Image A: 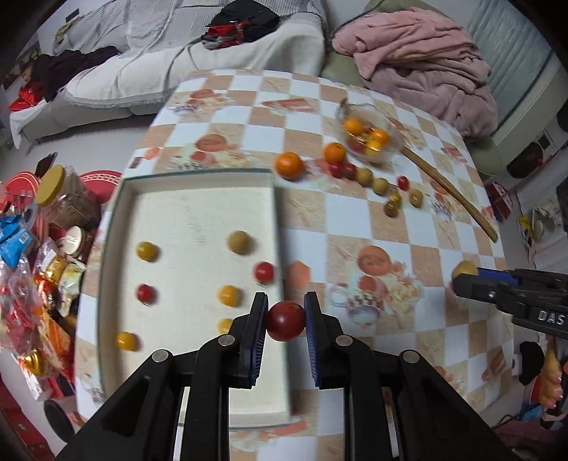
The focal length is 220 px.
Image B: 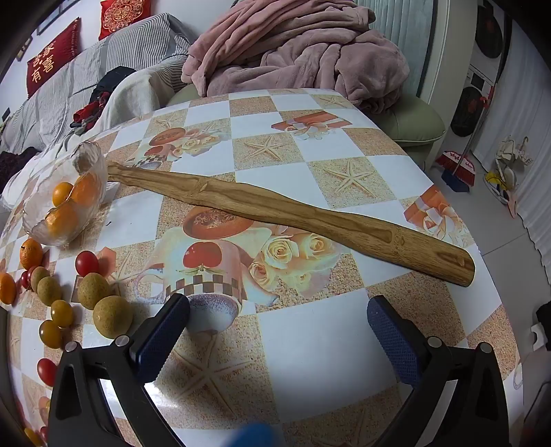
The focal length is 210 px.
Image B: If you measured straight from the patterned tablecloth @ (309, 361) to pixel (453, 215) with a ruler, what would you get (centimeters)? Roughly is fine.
I'd say 18 centimeters.
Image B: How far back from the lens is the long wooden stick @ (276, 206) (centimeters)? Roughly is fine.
The depth is 14 centimeters.
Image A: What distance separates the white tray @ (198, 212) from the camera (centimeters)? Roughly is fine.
Roughly 26 centimeters.
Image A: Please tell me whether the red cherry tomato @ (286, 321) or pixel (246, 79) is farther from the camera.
The more distant is pixel (246, 79).
